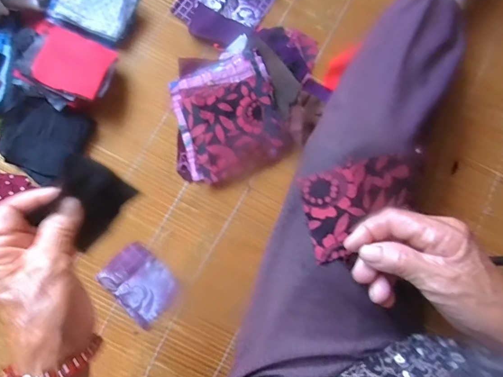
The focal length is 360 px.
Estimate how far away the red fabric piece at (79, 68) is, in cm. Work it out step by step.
Edge pixels: (39, 49), (105, 78)
True span ≈ 8.0 cm
Apparent span = √((105 − 39)² + (78 − 49)²) = 72 px
Distance from the camera = focal length × true span / apparent span = 360 × 8.0 / 72 = 40.0 cm
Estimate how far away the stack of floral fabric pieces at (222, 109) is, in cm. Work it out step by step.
Edge pixels: (229, 57), (229, 181)
True span ≈ 14.2 cm
Apparent span = 181 − 57 = 124 px
Distance from the camera = focal length × true span / apparent span = 360 × 14.2 / 124 = 41.2 cm
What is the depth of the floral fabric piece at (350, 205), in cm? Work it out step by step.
Edge pixels: (300, 195), (418, 166)
True span ≈ 10.2 cm
Apparent span = √((418 − 300)² + (195 − 166)²) = 122 px
Distance from the camera = focal length × true span / apparent span = 360 × 10.2 / 122 = 30.1 cm
